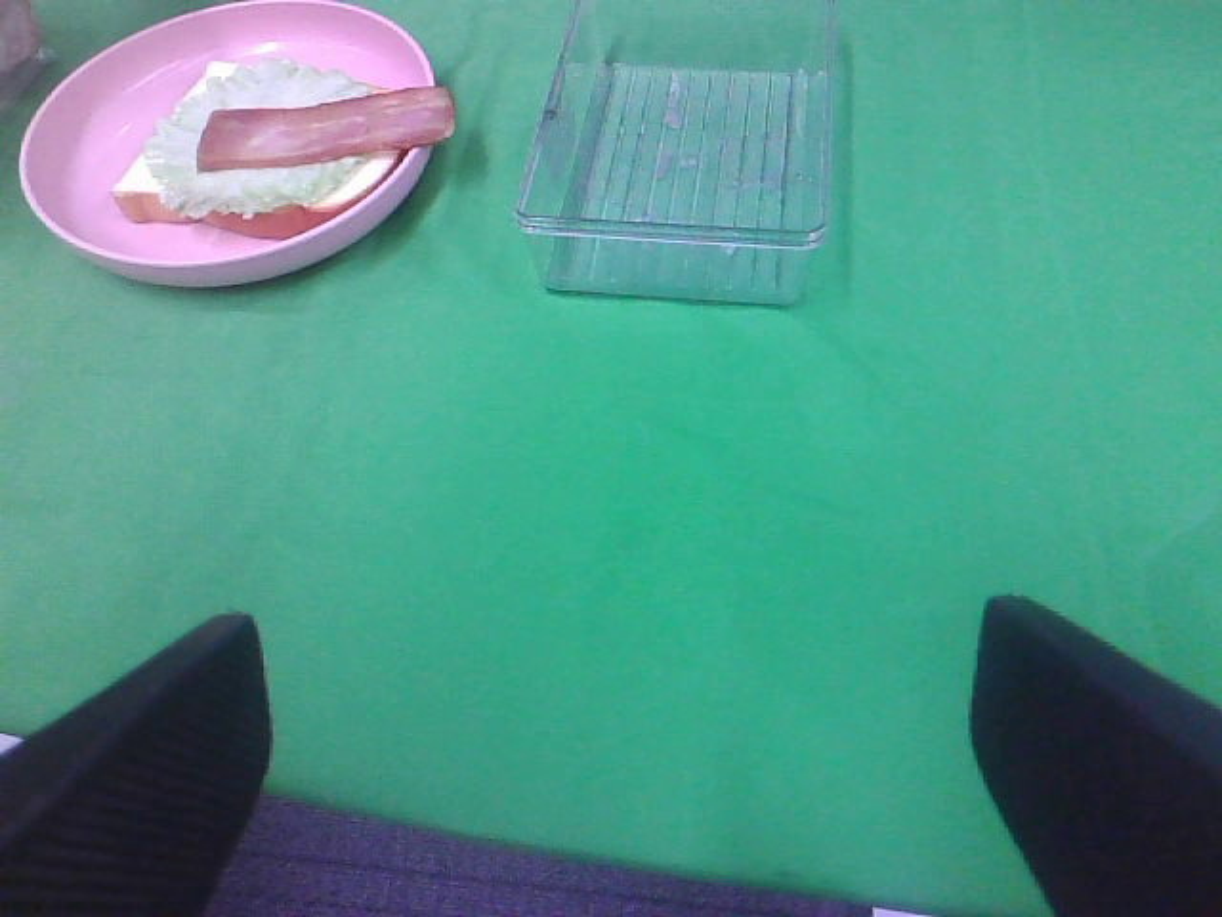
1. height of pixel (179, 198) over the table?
0.029 metres
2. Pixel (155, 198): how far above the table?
0.022 metres
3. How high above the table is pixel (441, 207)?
0.000 metres
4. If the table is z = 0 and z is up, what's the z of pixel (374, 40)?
0.018 metres
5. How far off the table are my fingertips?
0.202 metres
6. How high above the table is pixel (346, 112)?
0.043 metres
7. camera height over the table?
0.319 metres
